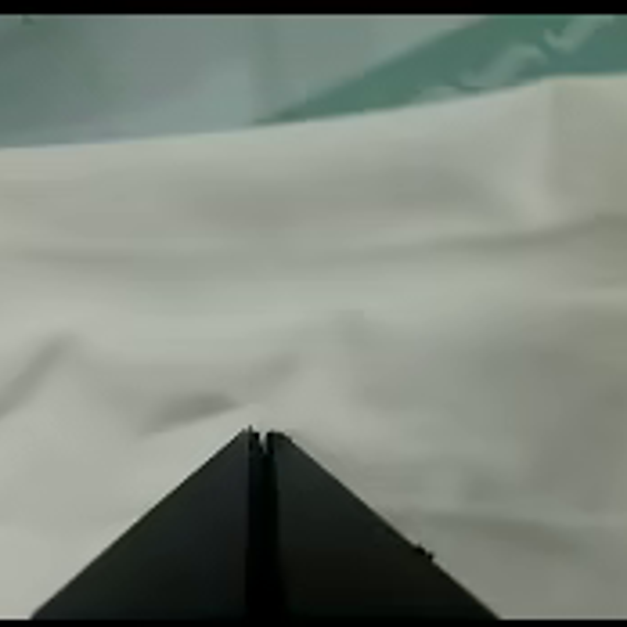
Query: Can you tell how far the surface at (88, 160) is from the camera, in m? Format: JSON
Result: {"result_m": 0.216}
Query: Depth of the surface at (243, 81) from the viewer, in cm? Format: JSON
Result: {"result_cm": 23.1}
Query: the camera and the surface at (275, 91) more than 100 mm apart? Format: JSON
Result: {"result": true}
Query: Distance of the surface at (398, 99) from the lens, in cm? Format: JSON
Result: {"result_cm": 26.1}
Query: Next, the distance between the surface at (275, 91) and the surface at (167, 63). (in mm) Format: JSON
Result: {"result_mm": 33}
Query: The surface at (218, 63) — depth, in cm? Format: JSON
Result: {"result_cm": 22.6}
